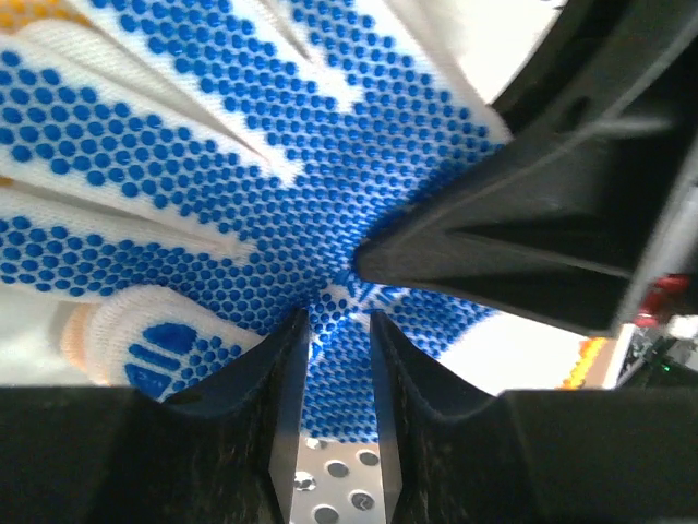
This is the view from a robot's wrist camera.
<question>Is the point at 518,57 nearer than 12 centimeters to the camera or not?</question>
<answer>Nope</answer>
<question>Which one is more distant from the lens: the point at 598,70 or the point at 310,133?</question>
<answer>The point at 310,133</answer>
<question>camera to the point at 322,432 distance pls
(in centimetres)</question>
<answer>Approximately 15.2 centimeters</answer>
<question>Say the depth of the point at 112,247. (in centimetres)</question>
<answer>Approximately 11.8 centimeters</answer>
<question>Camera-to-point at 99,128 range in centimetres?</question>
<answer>Approximately 10.4 centimeters</answer>
